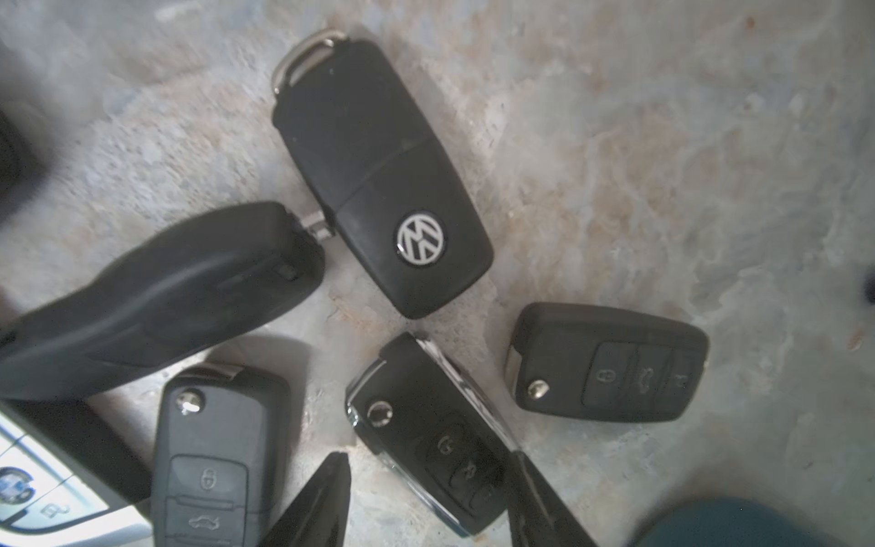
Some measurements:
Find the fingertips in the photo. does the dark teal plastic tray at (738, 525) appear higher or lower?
In the photo, the dark teal plastic tray at (738, 525) appears lower than the fingertips.
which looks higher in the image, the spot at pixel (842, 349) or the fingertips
In the image, the spot at pixel (842, 349) appears higher than the fingertips.
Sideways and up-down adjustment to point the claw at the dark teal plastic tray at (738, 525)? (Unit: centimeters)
Approximately 11.8 centimetres to the right and 3.7 centimetres down.
